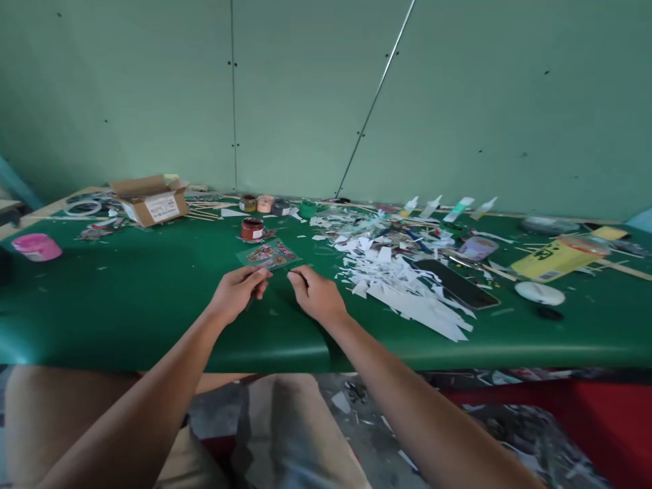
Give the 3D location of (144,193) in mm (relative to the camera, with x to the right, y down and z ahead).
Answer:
(-466, -179, 473)

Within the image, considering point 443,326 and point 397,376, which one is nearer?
point 397,376

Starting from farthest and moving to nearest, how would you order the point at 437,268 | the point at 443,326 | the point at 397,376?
1. the point at 437,268
2. the point at 443,326
3. the point at 397,376

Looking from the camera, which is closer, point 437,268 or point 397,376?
point 397,376

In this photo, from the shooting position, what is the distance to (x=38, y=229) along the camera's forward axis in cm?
35.6

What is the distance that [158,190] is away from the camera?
492mm

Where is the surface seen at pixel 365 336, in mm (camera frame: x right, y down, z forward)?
(49, 171, 328)

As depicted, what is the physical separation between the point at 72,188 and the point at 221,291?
40.45 inches

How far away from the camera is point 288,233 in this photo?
582 millimetres

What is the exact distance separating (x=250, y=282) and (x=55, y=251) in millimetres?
416

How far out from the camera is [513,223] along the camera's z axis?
982 mm

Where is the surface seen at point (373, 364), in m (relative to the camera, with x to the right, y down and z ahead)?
(0.054, 0.197, 0.293)

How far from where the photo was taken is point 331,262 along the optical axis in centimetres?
51.6

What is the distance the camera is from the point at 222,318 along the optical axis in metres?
0.272

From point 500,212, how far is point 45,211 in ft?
5.082

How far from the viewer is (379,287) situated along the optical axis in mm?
476

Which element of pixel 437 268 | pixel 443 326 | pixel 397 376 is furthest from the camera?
pixel 437 268

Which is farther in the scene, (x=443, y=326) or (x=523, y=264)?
(x=523, y=264)

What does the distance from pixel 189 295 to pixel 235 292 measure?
0.407 ft

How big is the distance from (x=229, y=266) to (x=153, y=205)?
286 millimetres

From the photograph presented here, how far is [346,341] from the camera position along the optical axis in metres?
0.313

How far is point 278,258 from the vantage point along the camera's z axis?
0.478 meters

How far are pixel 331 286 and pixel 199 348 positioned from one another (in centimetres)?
20.9
